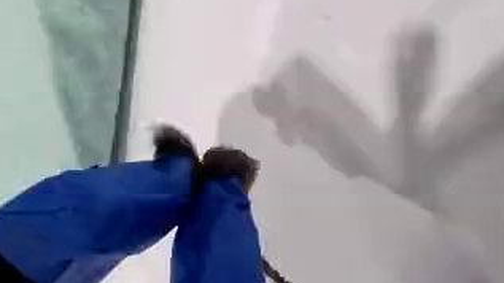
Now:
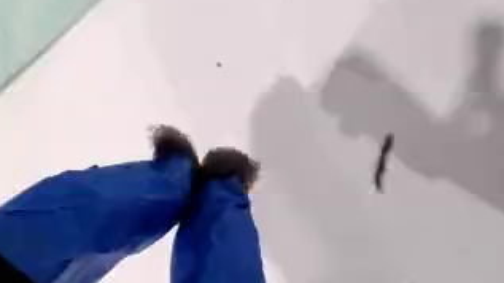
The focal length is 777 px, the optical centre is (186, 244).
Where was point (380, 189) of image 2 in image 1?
hidden
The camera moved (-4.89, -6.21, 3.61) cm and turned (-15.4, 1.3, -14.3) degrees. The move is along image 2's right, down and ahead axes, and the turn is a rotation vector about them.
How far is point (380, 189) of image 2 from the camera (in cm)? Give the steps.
Same point in image 1: hidden, so can't triangulate
Depth by eye ≈ 16.3 cm
